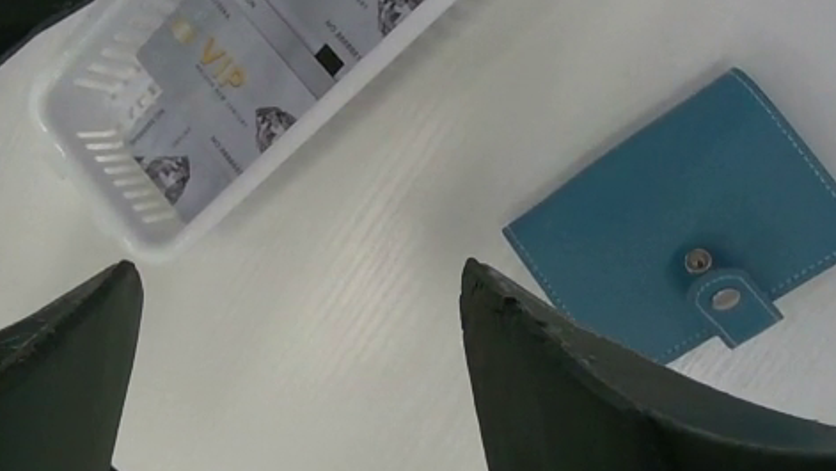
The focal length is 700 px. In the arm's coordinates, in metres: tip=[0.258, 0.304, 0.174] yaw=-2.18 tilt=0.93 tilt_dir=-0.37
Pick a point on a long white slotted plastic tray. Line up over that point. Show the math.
Long white slotted plastic tray: pixel (94, 93)
Going straight down, the gripper lands at: (415, 239)
Error right in the picture ≈ -0.153 m
Error up in the picture ≈ 0.067 m
Picture right, in the arm's axes = (cos(yaw), sin(yaw)) = (cos(-2.18), sin(-2.18)) = (-0.572, -0.820)
Picture up, in the arm's axes = (-sin(yaw), cos(yaw)) = (0.820, -0.572)
Move = error right × picture right + error up × picture up = -0.153 × (-0.572, -0.820) + 0.067 × (0.820, -0.572) = (0.142, 0.087) m
Target = tip + move = (0.258, 0.304) + (0.142, 0.087) = (0.400, 0.391) m
Distance to move = √(0.142² + 0.087²) = 0.167 m
Lined up to begin with (within 0.02 m)? 0.167 ≥ 0.02, so no
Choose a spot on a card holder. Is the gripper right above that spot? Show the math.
Card holder: pixel (670, 247)
Going straight down, the gripper lands at: (415, 239)
Error right in the picture ≈ 0.098 m
Error up in the picture ≈ 0.000 m
Picture right, in the arm's axes = (cos(yaw), sin(yaw)) = (cos(-2.18), sin(-2.18)) = (-0.572, -0.820)
Picture up, in the arm's axes = (-sin(yaw), cos(yaw)) = (0.820, -0.572)
Move = error right × picture right + error up × picture up = 0.098 × (-0.572, -0.820) + 0.000 × (0.820, -0.572) = (-0.056, -0.080) m
Target = tip + move = (0.258, 0.304) + (-0.056, -0.080) = (0.202, 0.224) m
Distance to move = √((-0.056)² + (-0.080)²) = 0.098 m
Lined up (within 0.02 m)? 0.098 ≥ 0.02, so no
